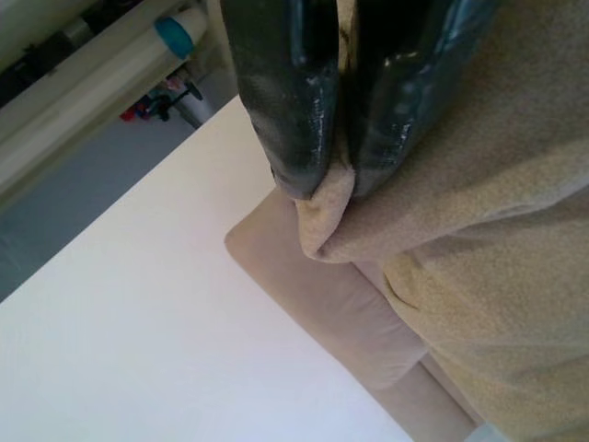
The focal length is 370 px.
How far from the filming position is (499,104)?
0.076 metres

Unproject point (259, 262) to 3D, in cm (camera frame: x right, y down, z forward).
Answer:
(-9.8, 8.9, 94.7)

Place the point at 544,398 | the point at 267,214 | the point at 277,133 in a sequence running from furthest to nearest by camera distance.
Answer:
1. the point at 267,214
2. the point at 544,398
3. the point at 277,133

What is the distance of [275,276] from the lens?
947mm

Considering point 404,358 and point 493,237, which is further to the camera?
point 404,358

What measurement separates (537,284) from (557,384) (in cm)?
5.6

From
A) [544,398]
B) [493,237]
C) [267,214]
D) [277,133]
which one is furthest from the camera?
[267,214]

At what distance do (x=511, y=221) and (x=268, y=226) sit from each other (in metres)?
0.850

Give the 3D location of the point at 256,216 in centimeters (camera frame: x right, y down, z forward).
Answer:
(-10.6, -2.8, 95.0)

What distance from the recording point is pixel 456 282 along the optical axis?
0.404ft

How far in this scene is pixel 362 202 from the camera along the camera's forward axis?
99 mm

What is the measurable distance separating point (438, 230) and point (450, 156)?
0.067ft

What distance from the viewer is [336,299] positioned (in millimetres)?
947

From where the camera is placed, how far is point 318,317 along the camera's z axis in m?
0.949

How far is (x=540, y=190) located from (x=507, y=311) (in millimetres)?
49

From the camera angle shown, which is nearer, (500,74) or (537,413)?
(500,74)

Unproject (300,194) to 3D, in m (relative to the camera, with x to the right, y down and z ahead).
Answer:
(0.001, -0.008, 0.086)

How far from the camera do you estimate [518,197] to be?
0.266 feet

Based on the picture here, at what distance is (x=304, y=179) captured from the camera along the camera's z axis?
0.257 ft

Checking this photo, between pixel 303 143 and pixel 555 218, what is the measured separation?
76mm

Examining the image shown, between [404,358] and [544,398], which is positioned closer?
[544,398]

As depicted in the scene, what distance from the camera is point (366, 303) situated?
0.948 metres

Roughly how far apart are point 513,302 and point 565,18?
0.251 ft
